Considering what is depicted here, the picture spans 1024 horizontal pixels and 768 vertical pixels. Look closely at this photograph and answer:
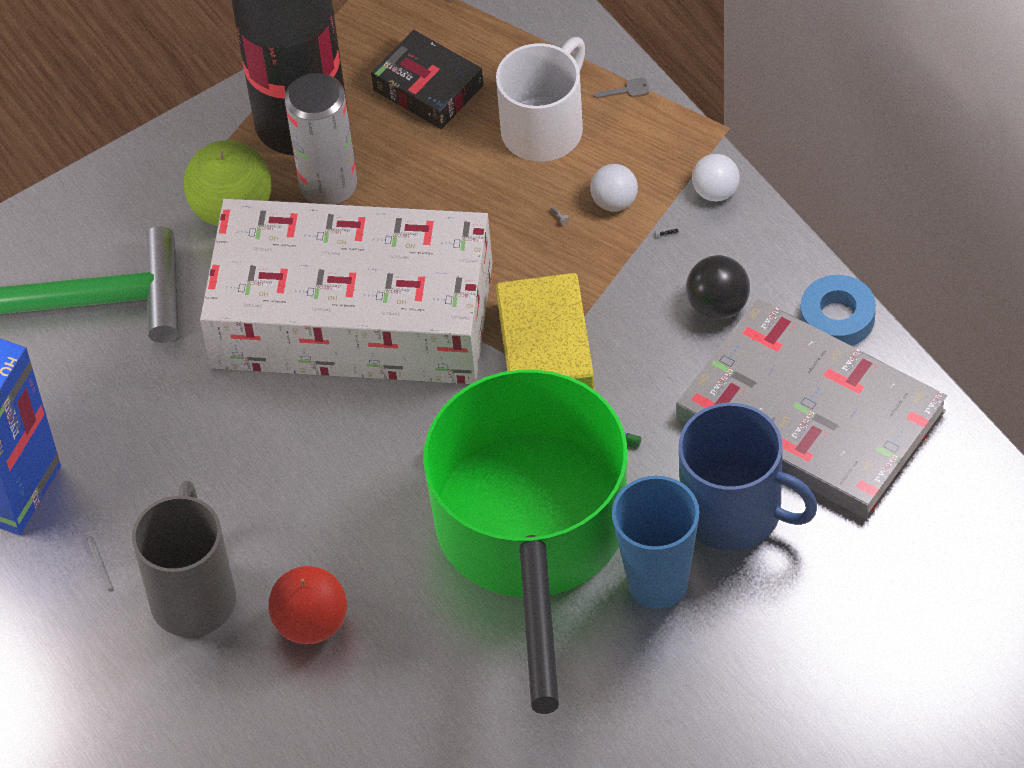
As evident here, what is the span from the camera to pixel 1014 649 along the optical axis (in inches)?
113.24

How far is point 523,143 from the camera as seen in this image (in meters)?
3.171

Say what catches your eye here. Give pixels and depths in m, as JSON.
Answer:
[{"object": "key", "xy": [630, 89], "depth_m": 3.226}, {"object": "cup", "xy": [656, 538], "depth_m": 2.917}]

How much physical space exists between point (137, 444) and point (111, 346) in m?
0.109

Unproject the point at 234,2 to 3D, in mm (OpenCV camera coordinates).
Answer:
(-244, -335, 3063)

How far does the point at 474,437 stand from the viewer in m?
2.994

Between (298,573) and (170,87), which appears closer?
(298,573)

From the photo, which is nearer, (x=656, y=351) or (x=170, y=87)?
(x=656, y=351)

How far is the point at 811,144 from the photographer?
3.685m

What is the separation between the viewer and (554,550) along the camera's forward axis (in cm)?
286.9

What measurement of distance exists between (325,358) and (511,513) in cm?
22.2

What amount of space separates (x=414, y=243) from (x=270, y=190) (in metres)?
0.171

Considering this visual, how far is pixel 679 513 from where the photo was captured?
2878 mm

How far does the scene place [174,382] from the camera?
307.1 centimetres

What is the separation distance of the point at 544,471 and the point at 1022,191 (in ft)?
2.016

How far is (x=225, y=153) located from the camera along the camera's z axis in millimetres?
3120

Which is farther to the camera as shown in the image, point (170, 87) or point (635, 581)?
point (170, 87)

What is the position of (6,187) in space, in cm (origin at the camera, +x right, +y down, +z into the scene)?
(-58.2, -22.6, 400.9)
